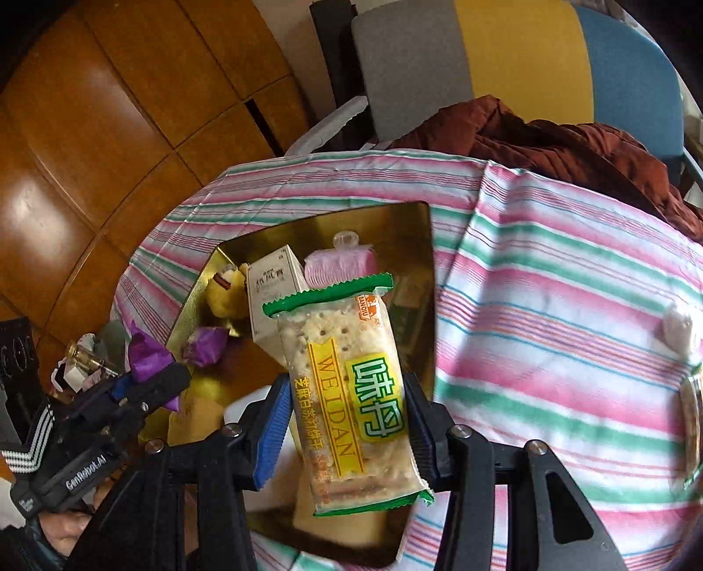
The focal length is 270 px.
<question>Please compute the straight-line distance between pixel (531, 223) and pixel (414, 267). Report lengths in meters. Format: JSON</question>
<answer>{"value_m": 0.142}</answer>
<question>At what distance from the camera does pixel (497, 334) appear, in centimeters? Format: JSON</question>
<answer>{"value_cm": 19.0}</answer>
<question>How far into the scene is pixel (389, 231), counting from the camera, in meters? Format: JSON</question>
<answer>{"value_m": 0.262}</answer>
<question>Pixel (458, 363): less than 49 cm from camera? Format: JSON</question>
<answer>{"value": true}</answer>
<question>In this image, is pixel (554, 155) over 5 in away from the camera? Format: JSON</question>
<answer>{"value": true}</answer>
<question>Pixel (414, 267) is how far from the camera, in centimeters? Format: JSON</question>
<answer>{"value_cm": 25.0}</answer>
